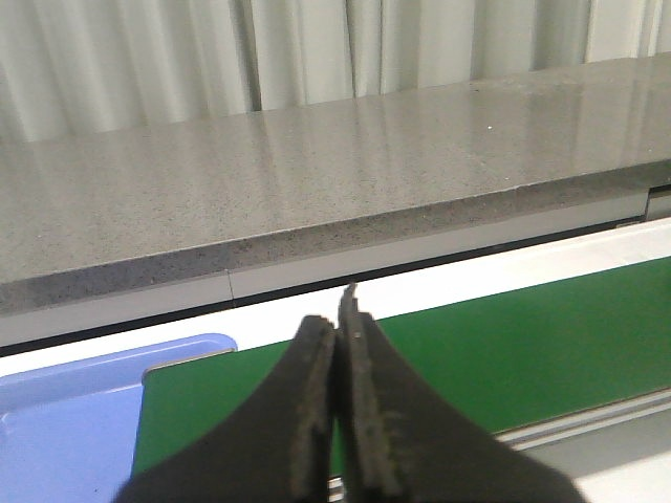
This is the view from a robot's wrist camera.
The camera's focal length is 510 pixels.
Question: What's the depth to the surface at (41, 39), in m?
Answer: approx. 1.013 m

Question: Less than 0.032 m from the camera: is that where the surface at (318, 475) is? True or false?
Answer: false

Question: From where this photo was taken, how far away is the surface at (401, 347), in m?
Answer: approx. 0.448 m

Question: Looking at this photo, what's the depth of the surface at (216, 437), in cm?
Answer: approx. 7.0 cm

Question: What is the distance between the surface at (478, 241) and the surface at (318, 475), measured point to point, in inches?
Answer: approx. 25.3 in

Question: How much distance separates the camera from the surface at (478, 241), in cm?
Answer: approx. 69.0 cm

